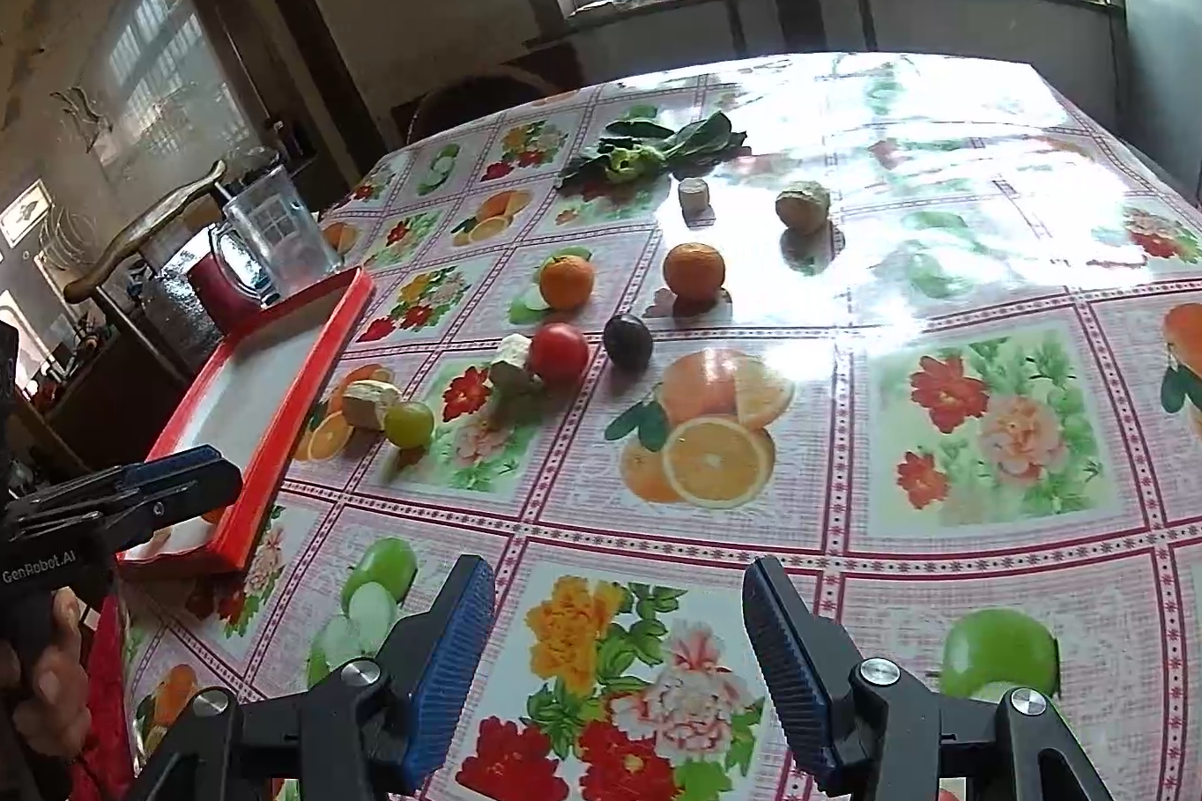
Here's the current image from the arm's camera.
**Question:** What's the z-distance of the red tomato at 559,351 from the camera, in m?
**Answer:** It's roughly 0.266 m from the lens.

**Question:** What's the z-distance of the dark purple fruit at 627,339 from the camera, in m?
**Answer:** It's roughly 0.263 m from the lens.

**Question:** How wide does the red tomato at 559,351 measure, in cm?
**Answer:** Approximately 3.0 cm.

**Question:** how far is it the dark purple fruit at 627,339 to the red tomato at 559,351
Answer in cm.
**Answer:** My estimate is 3.4 cm.

